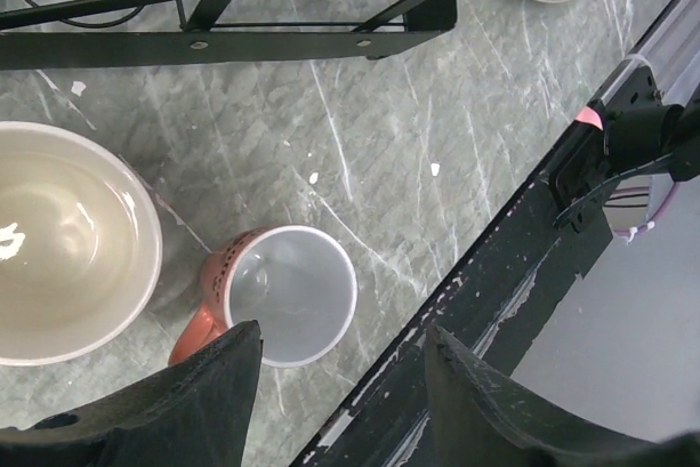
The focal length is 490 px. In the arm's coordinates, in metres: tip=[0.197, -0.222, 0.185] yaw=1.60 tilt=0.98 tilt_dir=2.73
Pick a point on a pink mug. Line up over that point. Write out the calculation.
Pink mug: at (22, 228)
Going straight down, the gripper lands at: (196, 295)
Offset right in the image ≈ -0.087 m
Offset up in the image ≈ 0.036 m
Image right, in the arm's axes = (cos(yaw), sin(yaw)) = (cos(1.60), sin(1.60)) = (-0.029, 1.000)
Image up, in the arm's axes = (-sin(yaw), cos(yaw)) = (-1.000, -0.029)
Move = offset right * image right + offset up * image up = -0.087 * (-0.029, 1.000) + 0.036 * (-1.000, -0.029) = (-0.033, -0.088) m
Target = tip + move = (0.197, -0.222) + (-0.033, -0.088) = (0.164, -0.310) m
Length of the move = sqrt((-0.033)^2 + (-0.088)^2) = 0.094 m
Already lined up (within 0.02 m)? 0.094 >= 0.02, so no
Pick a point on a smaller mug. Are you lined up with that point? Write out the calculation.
Smaller mug: at (276, 279)
Going straight down, the gripper lands at: (196, 295)
Offset right in the image ≈ 0.047 m
Offset up in the image ≈ 0.010 m
Image right, in the arm's axes = (cos(yaw), sin(yaw)) = (cos(1.60), sin(1.60)) = (-0.029, 1.000)
Image up, in the arm's axes = (-sin(yaw), cos(yaw)) = (-1.000, -0.029)
Move = offset right * image right + offset up * image up = 0.047 * (-0.029, 1.000) + 0.010 * (-1.000, -0.029) = (-0.011, 0.047) m
Target = tip + move = (0.197, -0.222) + (-0.011, 0.047) = (0.186, -0.175) m
Length of the move = sqrt((-0.011)^2 + 0.047^2) = 0.048 m
Lined up (within 0.02 m)? 0.048 >= 0.02, so no
